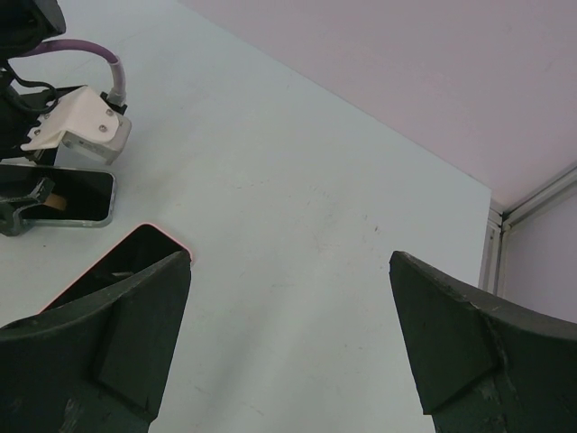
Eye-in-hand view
farther from camera: the point at 486,29 or the point at 280,107? Format: JSON
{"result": "point at 280,107"}
Who's closer to the camera, the point at 524,126 or the point at 248,262? Format: JSON
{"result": "point at 248,262"}
For my depth test, please say which of the point at 31,134 and the point at 160,90 is the farther object. Format: JSON
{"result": "point at 160,90"}
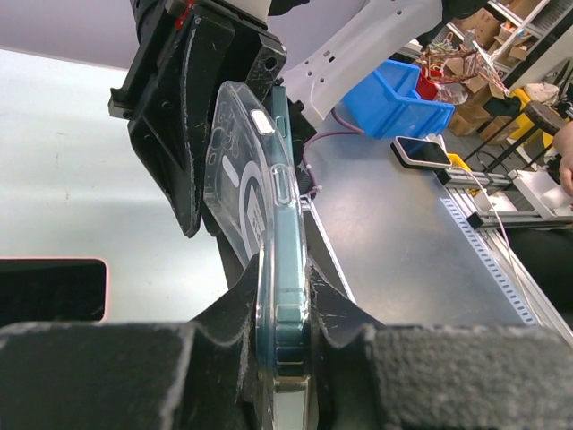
farther from camera: the point at 474,70 or the point at 64,211? Format: JSON
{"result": "point at 474,70"}
Who's closer to the camera, the point at 183,202 or the point at 12,266? Format: JSON
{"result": "point at 183,202"}
For my depth test, please say which of the point at 554,252 and the point at 415,265 is the farther object. Format: JSON
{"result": "point at 554,252"}
